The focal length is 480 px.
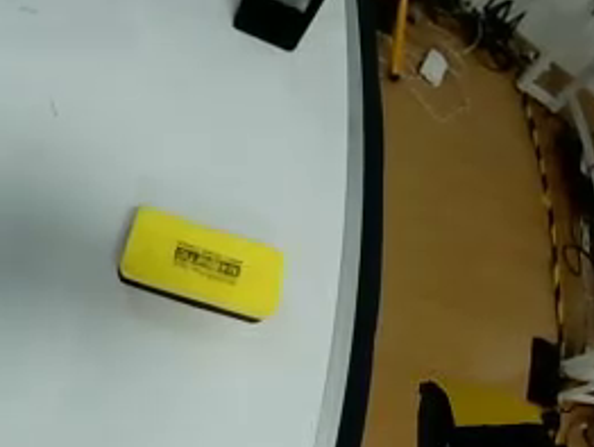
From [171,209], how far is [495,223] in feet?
5.55

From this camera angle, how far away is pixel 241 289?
1.030 ft

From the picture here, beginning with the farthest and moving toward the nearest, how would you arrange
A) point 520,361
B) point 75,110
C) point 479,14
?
point 479,14
point 520,361
point 75,110

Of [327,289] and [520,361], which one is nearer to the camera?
[327,289]

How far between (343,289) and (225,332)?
10.6 cm

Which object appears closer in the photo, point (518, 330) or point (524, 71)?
point (518, 330)

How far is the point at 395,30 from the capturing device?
1.82 m

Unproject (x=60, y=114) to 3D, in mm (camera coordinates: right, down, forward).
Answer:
(-183, -85, 334)

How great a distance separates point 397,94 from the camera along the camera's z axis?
185.1 centimetres

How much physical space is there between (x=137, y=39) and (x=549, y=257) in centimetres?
197.8

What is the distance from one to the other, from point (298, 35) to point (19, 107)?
28.3cm

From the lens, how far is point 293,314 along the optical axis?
0.35 m

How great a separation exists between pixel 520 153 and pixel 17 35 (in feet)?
7.25

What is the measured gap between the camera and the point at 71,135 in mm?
331

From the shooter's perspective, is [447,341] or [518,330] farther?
[518,330]

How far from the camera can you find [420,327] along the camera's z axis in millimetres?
1422

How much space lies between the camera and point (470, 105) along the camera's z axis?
206.9 cm

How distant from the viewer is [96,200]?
0.32 m

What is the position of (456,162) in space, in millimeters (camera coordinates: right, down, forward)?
(649, -223, 1830)

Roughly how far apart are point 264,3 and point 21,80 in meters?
0.24

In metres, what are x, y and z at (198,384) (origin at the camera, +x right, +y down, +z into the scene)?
(-0.060, 0.107, 0.300)

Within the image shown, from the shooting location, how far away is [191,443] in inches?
11.10

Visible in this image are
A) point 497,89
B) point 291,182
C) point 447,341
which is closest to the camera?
point 291,182
